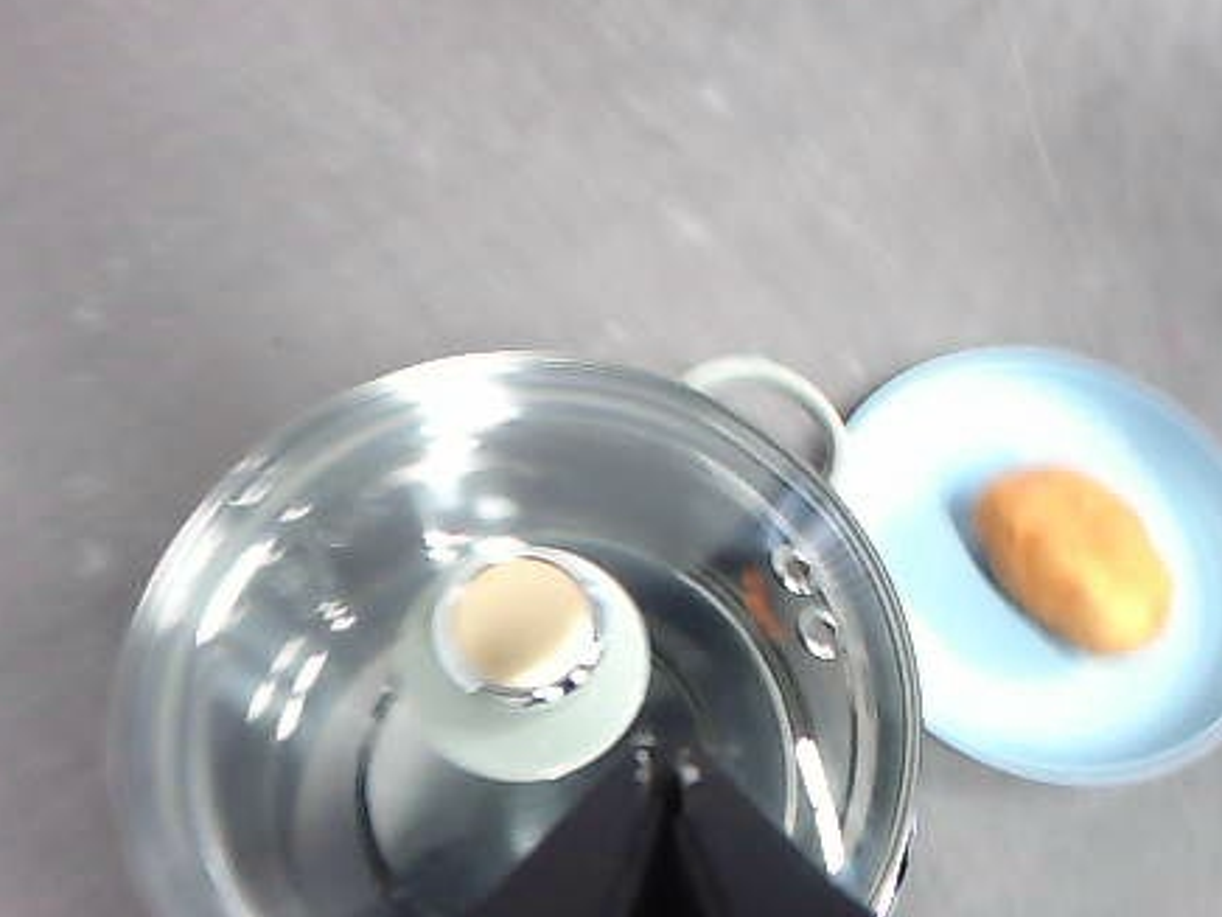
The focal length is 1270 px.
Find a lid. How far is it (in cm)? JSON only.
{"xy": [505, 570], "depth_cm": 35.0}
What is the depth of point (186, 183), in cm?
64.1
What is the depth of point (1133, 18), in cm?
73.6
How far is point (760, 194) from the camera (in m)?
0.664
